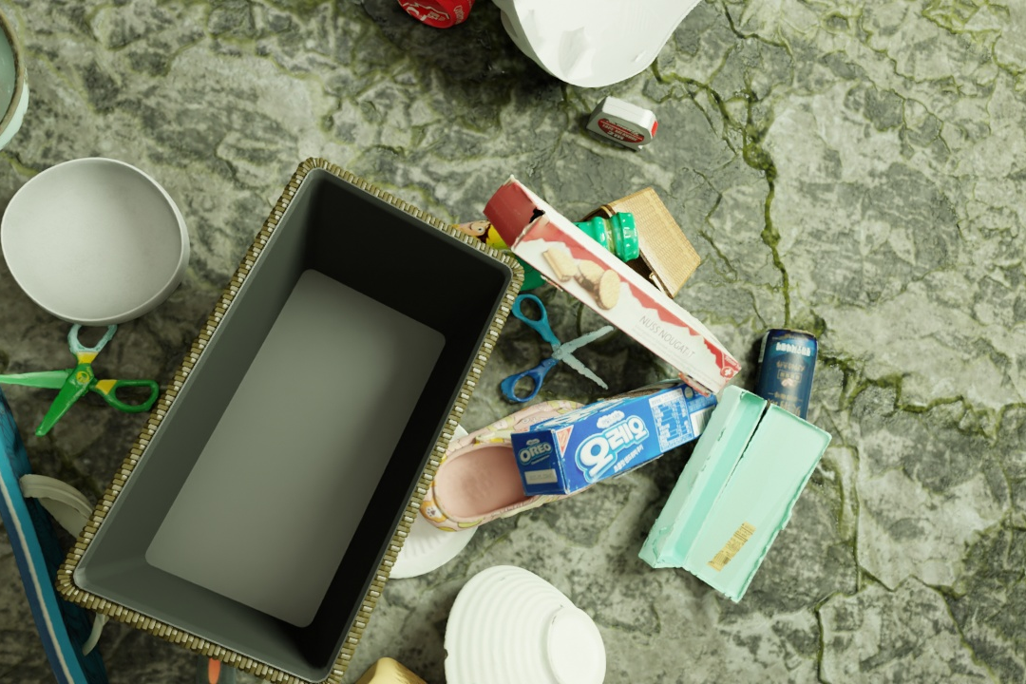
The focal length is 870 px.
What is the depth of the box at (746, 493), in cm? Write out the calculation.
Endpoints: (781, 407), (692, 574)
True span: about 17.8 cm
Span in the image = sqrt((781 - 692)^2 + (574 - 407)^2) = 189 px
Depth = focal length * true span / span in the image = 870 * 17.8 / 189 = 81.9 cm
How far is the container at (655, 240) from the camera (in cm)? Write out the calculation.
Endpoints: (595, 209), (677, 293)
True span: about 11.4 cm
Span in the image = sqrt((677 - 595)^2 + (293 - 209)^2) = 117 px
Depth = focal length * true span / span in the image = 870 * 11.4 / 117 = 84.8 cm
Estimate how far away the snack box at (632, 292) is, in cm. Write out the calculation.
Endpoints: (491, 198), (729, 380)
True span: about 25.4 cm
Span in the image = sqrt((729 - 491)^2 + (380 - 198)^2) = 300 px
Depth = focal length * true span / span in the image = 870 * 25.4 / 300 = 73.7 cm
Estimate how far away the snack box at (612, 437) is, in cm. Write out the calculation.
Endpoints: (519, 471), (716, 400)
True span: about 18.7 cm
Span in the image = sqrt((716 - 519)^2 + (471 - 400)^2) = 209 px
Depth = focal length * true span / span in the image = 870 * 18.7 / 209 = 77.8 cm
